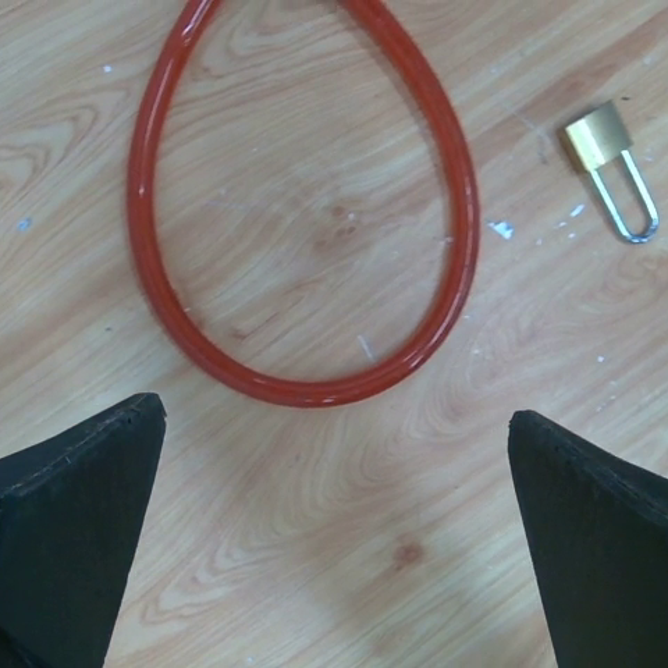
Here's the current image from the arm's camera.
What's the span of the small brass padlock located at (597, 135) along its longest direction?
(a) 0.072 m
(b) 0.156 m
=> (a)
